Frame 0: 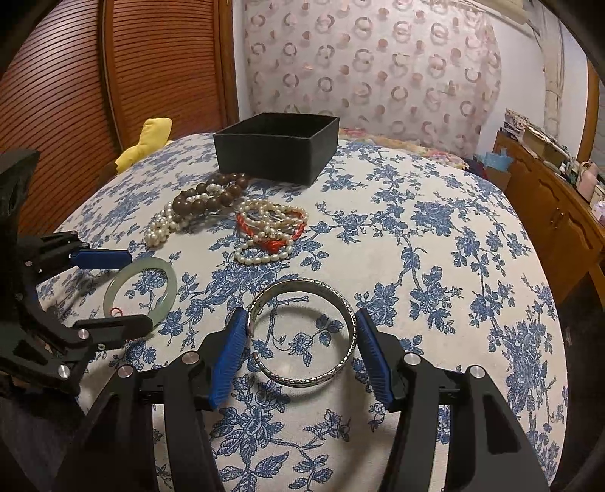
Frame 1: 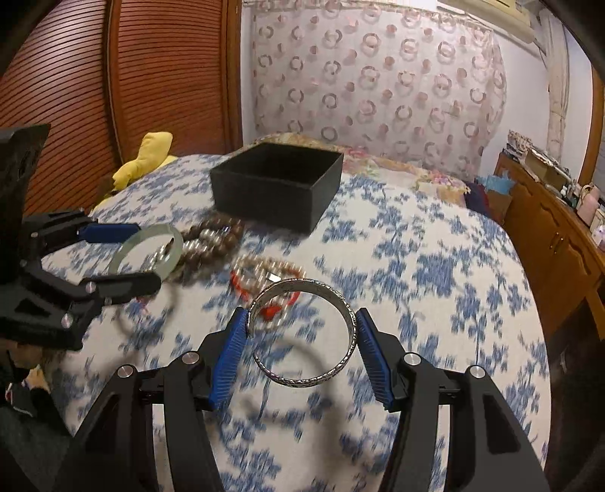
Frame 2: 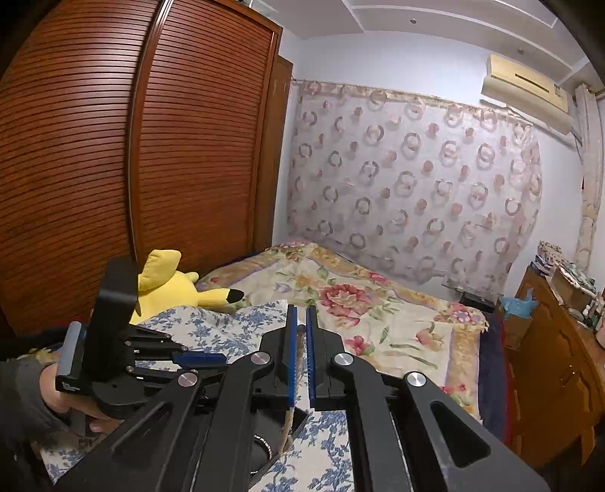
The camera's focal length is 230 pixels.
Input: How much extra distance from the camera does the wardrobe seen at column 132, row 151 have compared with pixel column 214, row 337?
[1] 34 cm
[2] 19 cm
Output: [2]
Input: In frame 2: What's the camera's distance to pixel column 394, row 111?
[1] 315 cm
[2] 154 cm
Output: [2]
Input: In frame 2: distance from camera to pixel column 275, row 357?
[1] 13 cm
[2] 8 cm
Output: [2]
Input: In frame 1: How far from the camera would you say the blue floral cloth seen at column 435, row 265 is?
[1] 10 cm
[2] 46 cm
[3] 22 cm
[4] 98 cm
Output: [3]
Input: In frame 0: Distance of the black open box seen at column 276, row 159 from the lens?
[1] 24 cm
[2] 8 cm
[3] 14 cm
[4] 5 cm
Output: [1]
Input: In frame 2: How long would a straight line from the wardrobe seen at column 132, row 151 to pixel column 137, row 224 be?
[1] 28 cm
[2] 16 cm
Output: [1]
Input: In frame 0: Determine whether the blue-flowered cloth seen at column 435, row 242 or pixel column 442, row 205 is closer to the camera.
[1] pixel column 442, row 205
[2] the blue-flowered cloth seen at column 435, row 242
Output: [2]
